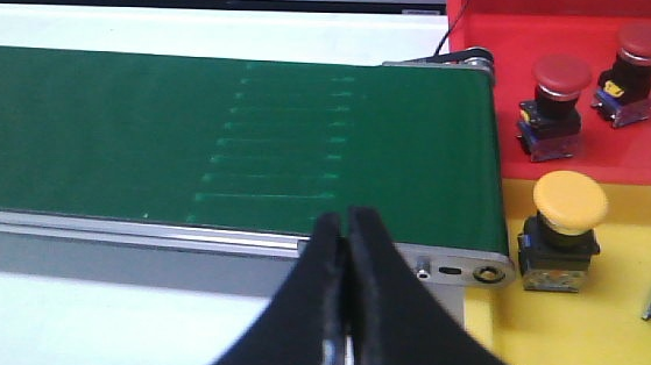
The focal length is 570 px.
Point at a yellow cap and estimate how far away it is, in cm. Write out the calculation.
Location: (571, 200)
Endpoints: (550, 172), (591, 228)
Apparent size = sqrt((591 - 550)**2 + (228 - 172)**2) = 69 px
Real size ~ 3.7 cm
Distance = focal length * real size / apparent size = 570 * 3.7 / 69 = 30.6 cm
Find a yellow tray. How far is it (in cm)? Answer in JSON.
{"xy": [586, 340], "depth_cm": 33.1}
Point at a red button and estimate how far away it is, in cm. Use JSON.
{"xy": [643, 40], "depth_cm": 41.1}
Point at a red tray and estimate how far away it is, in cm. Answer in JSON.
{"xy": [524, 19], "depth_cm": 57.0}
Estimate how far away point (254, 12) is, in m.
0.61
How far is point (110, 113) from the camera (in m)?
0.39
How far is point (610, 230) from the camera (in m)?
0.39
